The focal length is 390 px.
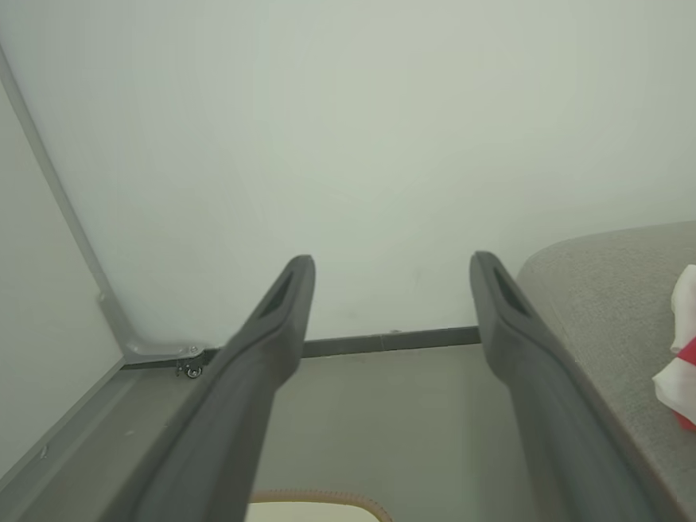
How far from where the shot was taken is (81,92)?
859mm

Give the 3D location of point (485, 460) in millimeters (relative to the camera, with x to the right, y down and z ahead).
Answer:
(241, 350, 659)

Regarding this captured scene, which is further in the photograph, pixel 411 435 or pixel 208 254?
pixel 208 254

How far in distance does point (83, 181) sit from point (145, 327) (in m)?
0.398

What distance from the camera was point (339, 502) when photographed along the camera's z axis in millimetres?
489

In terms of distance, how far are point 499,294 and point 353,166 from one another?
2.449 feet

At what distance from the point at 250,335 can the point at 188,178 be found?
0.890 metres

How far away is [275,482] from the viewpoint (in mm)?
705

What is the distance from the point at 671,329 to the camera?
0.313m

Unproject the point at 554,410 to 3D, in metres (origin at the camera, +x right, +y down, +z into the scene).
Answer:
(0.036, 0.026, 0.065)

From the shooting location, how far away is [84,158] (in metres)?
0.919

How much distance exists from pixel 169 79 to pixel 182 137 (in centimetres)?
11.0

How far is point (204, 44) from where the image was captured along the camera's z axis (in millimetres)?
769

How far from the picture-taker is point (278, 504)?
0.516 m

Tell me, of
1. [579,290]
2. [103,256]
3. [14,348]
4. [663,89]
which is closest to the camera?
[579,290]

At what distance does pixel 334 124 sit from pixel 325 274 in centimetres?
32.8

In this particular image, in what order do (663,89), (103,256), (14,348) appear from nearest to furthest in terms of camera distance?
(663,89), (14,348), (103,256)

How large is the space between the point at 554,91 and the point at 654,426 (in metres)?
0.614

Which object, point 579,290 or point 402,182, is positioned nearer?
point 579,290

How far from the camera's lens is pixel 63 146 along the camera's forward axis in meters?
0.916

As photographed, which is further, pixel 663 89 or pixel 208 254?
pixel 208 254

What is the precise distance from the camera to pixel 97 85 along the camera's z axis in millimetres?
847

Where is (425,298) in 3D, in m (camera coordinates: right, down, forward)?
(0.180, 0.085, 0.908)
